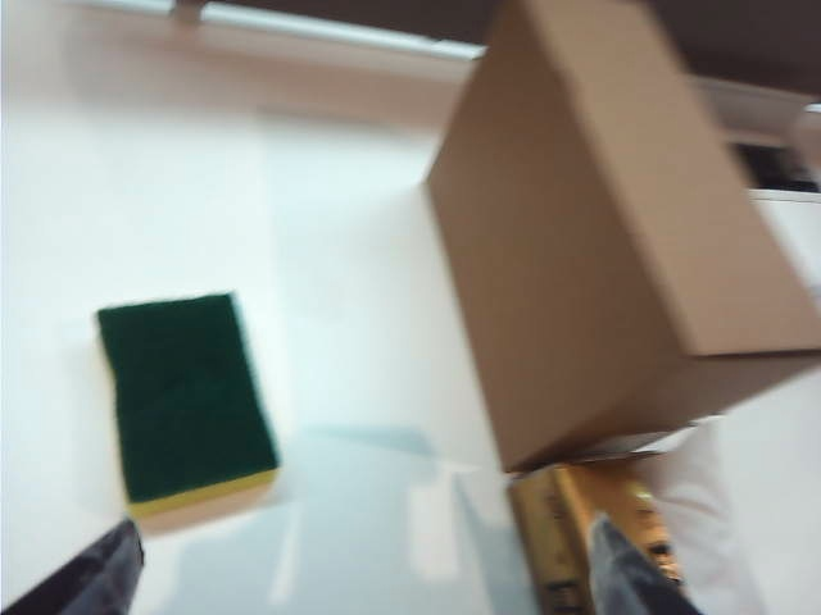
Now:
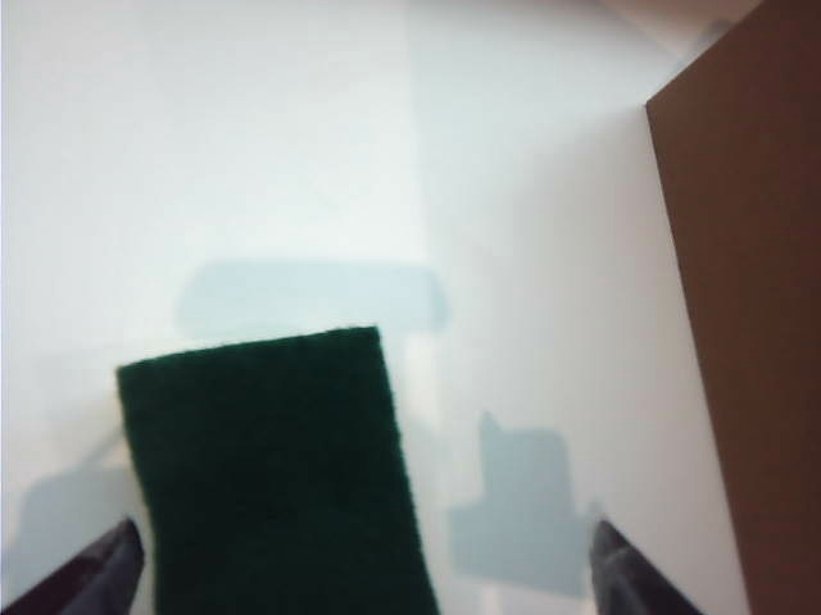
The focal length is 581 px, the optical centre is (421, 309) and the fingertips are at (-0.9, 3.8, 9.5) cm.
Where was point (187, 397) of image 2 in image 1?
[129, 324]
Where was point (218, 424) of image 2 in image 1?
[145, 336]
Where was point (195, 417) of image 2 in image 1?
[133, 332]
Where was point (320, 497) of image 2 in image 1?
[200, 371]
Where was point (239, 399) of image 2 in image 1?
[155, 325]
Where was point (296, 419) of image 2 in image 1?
[187, 336]
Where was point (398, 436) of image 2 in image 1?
[241, 345]
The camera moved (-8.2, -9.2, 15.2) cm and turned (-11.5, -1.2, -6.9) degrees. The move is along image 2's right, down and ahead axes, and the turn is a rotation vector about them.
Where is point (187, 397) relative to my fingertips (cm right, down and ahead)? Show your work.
Same point in image 1: (129, 324)
Lens distortion: small
With the camera's turn undone = (129, 324) rotated by (11.5, 1.2, 6.9) degrees = (146, 172)
Parallax in y = 172 - 397 = -225 px
Pixels from centre = 172 - 309 = -137 px
Depth = (focal length × move down - pixels from centre × move ahead) / parallax = (581 × (-9.2) - (-137) × 15.2) / (-225) = (-5345.2 - (-2082.4)) / (-225) = -3262.8 / (-225) = 14.5 cm
Right of the camera = (x - centre x) × depth / focal length = (187 - 421) × 14.5 / 581 = -5.8 cm
Down from the camera = (y - centre y) × depth / focal length = (397 - 309) × 14.5 / 581 = 2.2 cm
From the fingertips = (right, down, depth) - fingertips = (-5.8, 2.2, 14.5) - (-0.9, 3.8, 9.5) = (-4.9, -1.6, 5.0) cm
Between the fingers? no
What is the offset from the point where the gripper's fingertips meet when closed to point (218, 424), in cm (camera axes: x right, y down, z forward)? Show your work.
Same point in image 1: (145, 336)
Lens distortion: small
With the camera's turn undone = (145, 336) rotated by (11.5, 1.2, 6.9) degrees = (161, 186)
Parallax in y = 186 - 424 = -238 px
Pixels from centre = 186 - 309 = -123 px
Depth = (focal length × move down - pixels from centre × move ahead) / parallax = (581 × (-9.2) - (-123) × 15.2) / (-238) = (-5345.2 - (-1869.6)) / (-238) = -3475.6 / (-238) = 14.6 cm
Right of the camera = (x - centre x) × depth / focal length = (218 - 421) × 14.6 / 581 = -5.1 cm
Down from the camera = (y - centre y) × depth / focal length = (424 - 309) × 14.6 / 581 = 2.9 cm
From the fingertips = (right, down, depth) - fingertips = (-5.1, 2.9, 14.6) - (-0.9, 3.8, 9.5) = (-4.2, -0.9, 5.1) cm
Between the fingers? no
